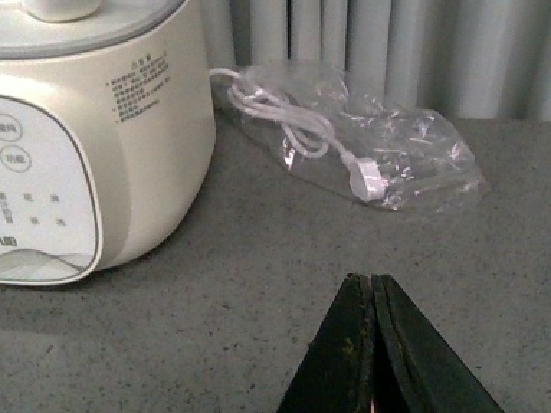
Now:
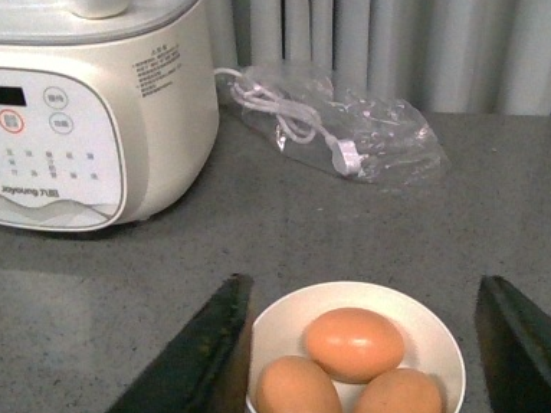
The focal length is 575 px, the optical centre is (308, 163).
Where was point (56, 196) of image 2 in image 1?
[14, 245]
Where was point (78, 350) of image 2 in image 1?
out of view
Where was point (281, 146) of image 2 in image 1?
[288, 162]
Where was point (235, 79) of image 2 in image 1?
[232, 81]
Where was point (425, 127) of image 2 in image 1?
[458, 143]
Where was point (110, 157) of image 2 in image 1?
[80, 199]
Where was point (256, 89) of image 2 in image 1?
[258, 93]
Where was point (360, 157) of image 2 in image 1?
[384, 182]
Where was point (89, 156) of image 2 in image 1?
[54, 198]
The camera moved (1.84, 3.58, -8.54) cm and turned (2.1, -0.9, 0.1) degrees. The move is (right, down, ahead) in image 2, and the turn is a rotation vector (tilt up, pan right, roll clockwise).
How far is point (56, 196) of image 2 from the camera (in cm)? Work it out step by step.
In image 1: (14, 245)
Lens distortion: small
Without the rotation = (14, 245) rotated by (-2.1, 0.9, -0.1) degrees = (24, 266)
Shift in y = 266 − 196 = 70 px
Pixels from centre = 266 − 163 = 103 px
Depth = (focal length × move down − pixels from centre × move ahead) ÷ shift = (575 × 3.58 − 103 × (-8.54)) ÷ 70 = (2058.5 − (-879.62)) ÷ 70 = 2938.12 ÷ 70 = 42.0 cm
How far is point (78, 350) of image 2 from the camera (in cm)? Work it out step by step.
In image 1: out of view, so can't triangulate
Estimated depth ≈ 36.4 cm
